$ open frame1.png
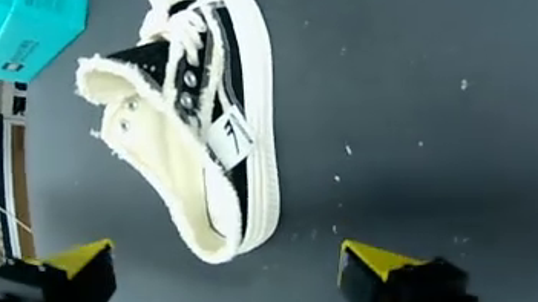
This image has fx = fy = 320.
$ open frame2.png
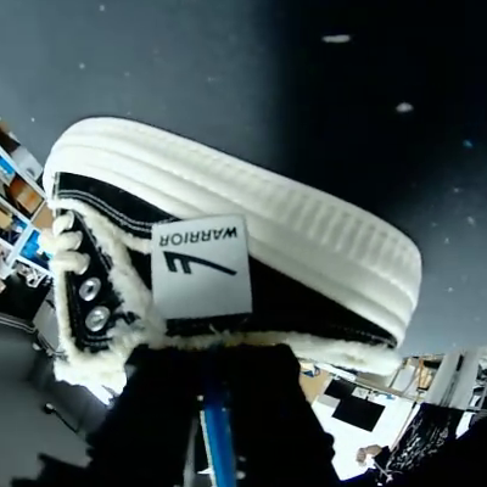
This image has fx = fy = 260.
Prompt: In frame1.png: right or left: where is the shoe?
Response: Left.

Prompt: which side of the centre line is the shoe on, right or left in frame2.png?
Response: Right.

